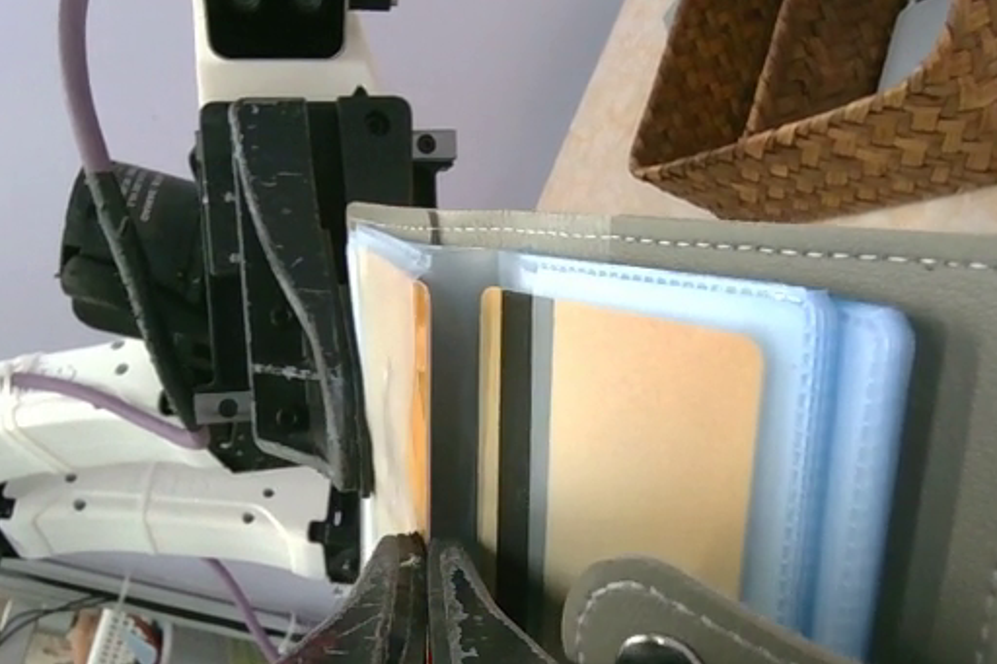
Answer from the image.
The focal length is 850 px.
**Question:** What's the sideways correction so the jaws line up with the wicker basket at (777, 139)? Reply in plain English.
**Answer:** It comes to 146 millimetres to the right.

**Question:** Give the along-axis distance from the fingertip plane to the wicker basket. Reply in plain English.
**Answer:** About 247 millimetres along the axis.

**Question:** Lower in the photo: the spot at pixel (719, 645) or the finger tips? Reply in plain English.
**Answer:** The spot at pixel (719, 645) is lower in the photo.

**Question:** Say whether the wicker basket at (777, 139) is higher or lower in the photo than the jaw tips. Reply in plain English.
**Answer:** The wicker basket at (777, 139) is higher in the photo.

